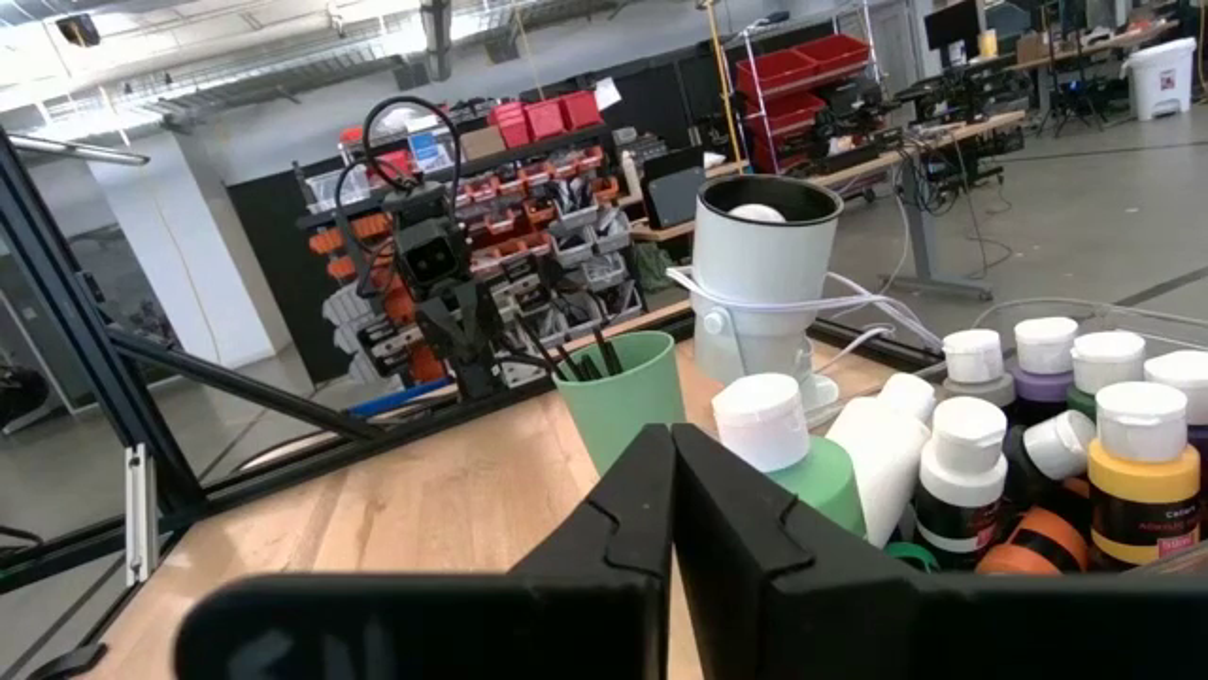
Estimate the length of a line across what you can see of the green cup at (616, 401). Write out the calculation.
Real size ~ 7.6 cm
Edge pixels: (574, 422), (677, 371)
Apparent size = sqrt((677 - 574)**2 + (422 - 371)**2) = 115 px
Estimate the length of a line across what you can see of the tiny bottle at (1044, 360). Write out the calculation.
Real size ~ 5.2 cm
Edge pixels: (1041, 422), (1046, 319)
Apparent size = sqrt((1046 - 1041)**2 + (422 - 319)**2) = 103 px
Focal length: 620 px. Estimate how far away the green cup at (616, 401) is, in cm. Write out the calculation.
Distance = focal length * real size / apparent size = 620 * 7.6 / 115 = 41.0 cm
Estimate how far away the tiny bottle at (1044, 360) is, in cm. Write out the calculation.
Distance = focal length * real size / apparent size = 620 * 5.2 / 103 = 31.3 cm
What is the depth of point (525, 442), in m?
0.637
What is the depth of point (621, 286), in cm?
234.7
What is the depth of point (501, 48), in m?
4.763
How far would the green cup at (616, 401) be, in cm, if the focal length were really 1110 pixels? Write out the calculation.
Distance = focal length * real size / apparent size = 1110 * 7.6 / 115 = 73.4 cm
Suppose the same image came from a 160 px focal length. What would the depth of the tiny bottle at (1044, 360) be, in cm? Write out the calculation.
Distance = focal length * real size / apparent size = 160 * 5.2 / 103 = 8.1 cm
